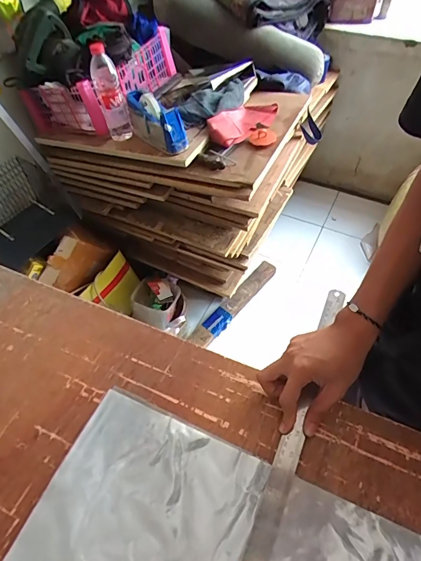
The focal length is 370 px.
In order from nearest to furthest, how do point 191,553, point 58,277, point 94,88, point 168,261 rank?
point 191,553 → point 94,88 → point 58,277 → point 168,261

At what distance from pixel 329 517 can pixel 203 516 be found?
13.2 centimetres

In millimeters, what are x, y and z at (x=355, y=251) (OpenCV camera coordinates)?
(693, -139, 1743)

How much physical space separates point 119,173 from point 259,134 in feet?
1.315

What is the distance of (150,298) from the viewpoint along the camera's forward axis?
1.334 metres

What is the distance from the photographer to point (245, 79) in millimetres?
1078

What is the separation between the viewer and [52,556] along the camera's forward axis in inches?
14.28

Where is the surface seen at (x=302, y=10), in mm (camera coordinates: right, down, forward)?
(306, -898, 1211)

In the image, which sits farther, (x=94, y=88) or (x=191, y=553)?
(x=94, y=88)

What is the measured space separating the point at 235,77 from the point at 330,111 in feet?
2.123

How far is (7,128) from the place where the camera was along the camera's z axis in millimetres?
876

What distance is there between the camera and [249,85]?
1097mm

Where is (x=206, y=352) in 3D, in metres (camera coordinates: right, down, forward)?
(-0.006, 0.099, 0.498)

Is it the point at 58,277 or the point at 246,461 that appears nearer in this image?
the point at 246,461

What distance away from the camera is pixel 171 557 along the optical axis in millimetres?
363

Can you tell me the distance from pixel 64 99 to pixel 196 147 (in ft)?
1.225

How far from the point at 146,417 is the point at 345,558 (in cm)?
25.2

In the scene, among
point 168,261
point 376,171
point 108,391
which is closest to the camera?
point 108,391

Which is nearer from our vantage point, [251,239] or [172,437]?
[172,437]

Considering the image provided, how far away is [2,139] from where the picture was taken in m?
0.904

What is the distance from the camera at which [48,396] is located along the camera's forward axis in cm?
46.8

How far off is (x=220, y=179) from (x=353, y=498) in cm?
73.4

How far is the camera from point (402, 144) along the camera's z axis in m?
1.583
